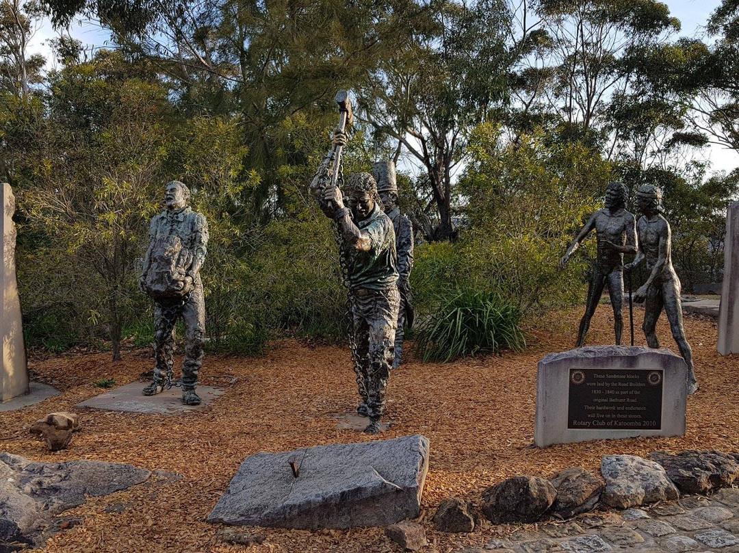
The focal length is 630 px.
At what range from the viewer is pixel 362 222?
5.04m

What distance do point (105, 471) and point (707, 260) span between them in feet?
68.7

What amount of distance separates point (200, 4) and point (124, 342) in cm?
831

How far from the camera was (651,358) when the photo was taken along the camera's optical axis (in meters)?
4.64

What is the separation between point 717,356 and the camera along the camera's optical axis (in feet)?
28.9

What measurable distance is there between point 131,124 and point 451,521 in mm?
7258

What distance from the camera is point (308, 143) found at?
1131cm

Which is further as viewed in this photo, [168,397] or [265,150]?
[265,150]

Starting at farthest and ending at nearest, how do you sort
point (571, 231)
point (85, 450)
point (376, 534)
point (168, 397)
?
point (571, 231) > point (168, 397) > point (85, 450) > point (376, 534)

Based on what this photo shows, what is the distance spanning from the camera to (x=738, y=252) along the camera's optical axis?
334 inches

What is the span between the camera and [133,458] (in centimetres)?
470

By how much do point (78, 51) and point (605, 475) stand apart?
17089mm

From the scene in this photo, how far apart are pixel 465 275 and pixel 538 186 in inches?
82.1

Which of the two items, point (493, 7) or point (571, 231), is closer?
point (571, 231)

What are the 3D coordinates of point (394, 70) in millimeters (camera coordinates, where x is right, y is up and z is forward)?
(699, 5754, 17547)

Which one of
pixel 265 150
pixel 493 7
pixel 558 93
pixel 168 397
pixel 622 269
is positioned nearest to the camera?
pixel 168 397

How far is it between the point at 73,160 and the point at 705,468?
8020 mm

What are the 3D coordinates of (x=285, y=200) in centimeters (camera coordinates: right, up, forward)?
(-171, 156, 1279)

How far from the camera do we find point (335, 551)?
3145 mm

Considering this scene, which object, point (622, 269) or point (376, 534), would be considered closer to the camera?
point (376, 534)

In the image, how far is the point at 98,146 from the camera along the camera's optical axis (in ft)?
27.6

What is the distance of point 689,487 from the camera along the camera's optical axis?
12.3 ft

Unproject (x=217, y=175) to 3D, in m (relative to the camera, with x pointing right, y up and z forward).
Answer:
(-2.20, 1.46, 9.05)
